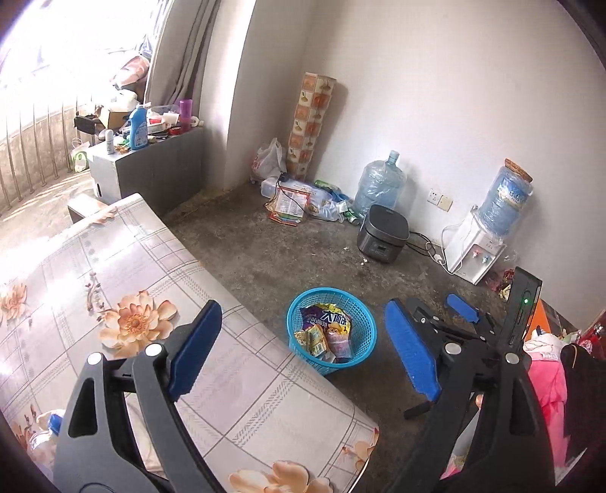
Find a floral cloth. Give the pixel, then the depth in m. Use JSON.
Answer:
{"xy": [114, 288], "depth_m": 0.237}

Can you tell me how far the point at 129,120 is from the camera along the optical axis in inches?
39.40

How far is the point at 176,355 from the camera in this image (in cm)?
6.6

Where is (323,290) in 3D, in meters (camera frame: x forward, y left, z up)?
(0.688, -0.056, -0.147)

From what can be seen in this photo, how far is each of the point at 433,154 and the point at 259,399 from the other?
5.101ft

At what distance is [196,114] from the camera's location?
1181 mm

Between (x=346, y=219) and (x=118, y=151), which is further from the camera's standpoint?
(x=346, y=219)

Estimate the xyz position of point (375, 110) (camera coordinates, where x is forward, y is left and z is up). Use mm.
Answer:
(1294, -459, 844)

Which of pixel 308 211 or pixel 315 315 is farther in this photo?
pixel 308 211

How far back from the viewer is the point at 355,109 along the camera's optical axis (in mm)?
1343

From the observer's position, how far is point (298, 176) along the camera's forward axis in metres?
1.597

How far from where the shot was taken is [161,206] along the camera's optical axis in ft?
3.405

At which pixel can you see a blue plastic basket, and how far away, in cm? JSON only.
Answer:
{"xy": [364, 357], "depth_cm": 53.7}

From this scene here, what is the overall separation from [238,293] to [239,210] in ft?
1.847

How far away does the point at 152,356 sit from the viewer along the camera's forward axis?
62mm

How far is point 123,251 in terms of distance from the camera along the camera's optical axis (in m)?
0.287

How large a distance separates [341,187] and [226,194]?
2.714 ft

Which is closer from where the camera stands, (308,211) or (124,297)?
(124,297)

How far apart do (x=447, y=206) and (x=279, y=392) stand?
1.582 meters
